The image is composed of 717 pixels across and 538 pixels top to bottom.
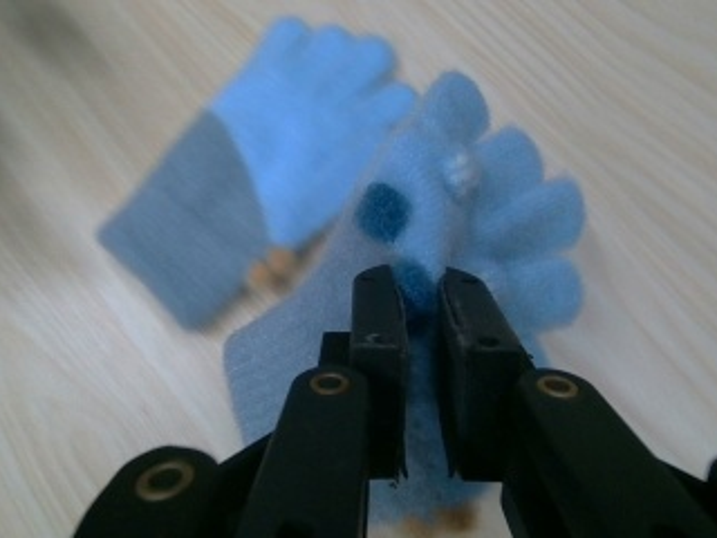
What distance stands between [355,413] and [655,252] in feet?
0.55

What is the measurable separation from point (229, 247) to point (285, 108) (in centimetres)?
6.2

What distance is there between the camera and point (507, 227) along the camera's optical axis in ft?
0.40

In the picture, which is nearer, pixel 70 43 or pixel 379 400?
pixel 379 400

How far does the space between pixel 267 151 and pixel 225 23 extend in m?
0.07

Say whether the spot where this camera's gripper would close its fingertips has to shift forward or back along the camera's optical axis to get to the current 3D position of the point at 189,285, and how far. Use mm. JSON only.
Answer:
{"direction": "forward", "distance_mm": 60}

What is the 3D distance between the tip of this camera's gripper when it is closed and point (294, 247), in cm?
7.5

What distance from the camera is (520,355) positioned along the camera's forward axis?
0.07m

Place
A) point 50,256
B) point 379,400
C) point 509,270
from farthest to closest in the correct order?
point 50,256, point 509,270, point 379,400

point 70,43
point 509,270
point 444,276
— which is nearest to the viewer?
point 444,276

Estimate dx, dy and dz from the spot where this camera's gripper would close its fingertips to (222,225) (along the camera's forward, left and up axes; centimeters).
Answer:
(6.5, 5.9, 2.2)

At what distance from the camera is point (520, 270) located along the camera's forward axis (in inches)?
4.88

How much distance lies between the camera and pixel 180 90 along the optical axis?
8.26 inches

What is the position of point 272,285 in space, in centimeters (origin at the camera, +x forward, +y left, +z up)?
(18.7, 3.3, -0.6)

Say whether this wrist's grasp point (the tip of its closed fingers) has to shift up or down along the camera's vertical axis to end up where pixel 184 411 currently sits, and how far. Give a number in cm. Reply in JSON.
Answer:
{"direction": "down", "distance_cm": 4.5}

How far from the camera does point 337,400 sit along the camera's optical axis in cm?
6.5

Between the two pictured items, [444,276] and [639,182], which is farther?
[639,182]

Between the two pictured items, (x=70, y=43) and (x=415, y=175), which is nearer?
(x=415, y=175)

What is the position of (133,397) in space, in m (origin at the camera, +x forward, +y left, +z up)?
(0.179, 0.083, -0.047)

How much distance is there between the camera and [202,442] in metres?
0.17

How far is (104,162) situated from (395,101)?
123 millimetres

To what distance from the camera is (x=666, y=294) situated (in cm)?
17.8

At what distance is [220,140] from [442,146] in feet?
0.35

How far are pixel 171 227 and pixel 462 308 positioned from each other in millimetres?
128

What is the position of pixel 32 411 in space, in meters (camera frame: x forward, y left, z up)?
(0.180, 0.120, -0.053)

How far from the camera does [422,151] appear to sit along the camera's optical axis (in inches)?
4.15

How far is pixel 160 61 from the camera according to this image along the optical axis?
0.21 m
